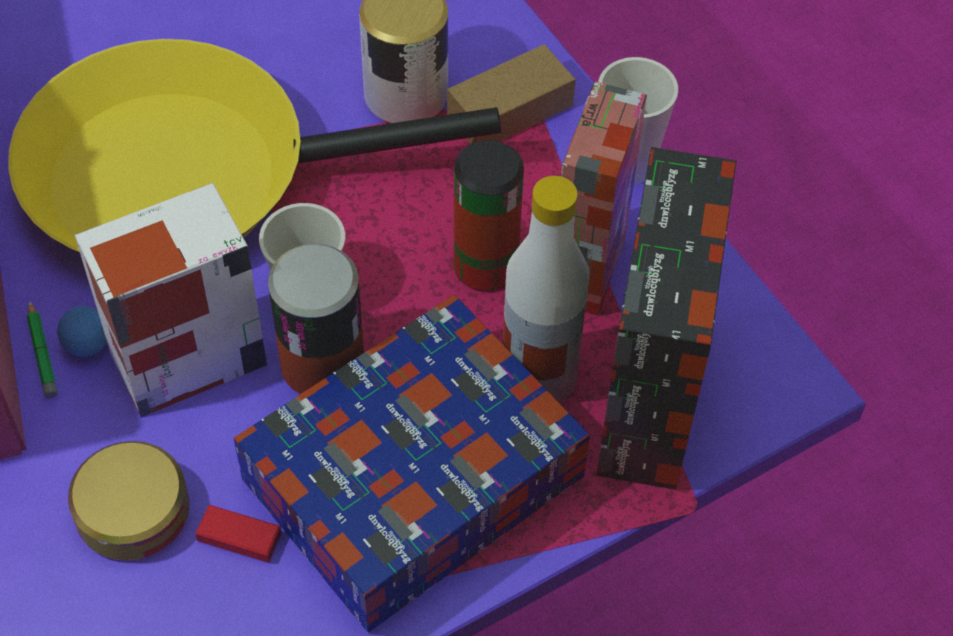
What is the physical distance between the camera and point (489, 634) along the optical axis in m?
2.12

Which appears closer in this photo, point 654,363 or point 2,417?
point 654,363

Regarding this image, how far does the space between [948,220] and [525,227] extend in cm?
128.6

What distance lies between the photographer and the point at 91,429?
1.29 meters

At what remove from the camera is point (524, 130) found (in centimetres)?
146.6

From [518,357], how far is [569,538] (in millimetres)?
140

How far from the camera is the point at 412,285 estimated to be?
54.00 inches

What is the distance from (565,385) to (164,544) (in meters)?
0.33

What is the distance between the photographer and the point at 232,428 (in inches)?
50.97

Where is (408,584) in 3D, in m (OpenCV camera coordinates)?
(-0.048, 0.189, 1.188)

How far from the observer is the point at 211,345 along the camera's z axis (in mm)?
1269

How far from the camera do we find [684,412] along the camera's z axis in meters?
1.18

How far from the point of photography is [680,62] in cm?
267.3

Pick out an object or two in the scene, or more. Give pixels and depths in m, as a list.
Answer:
- can (404, 57): 1.391 m
- pan (179, 136): 1.450 m

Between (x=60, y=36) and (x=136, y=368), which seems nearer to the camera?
(x=136, y=368)

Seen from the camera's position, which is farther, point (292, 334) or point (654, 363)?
point (292, 334)

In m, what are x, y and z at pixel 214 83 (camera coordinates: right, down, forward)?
(-0.229, -0.205, 1.467)

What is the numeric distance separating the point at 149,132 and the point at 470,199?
0.34 metres
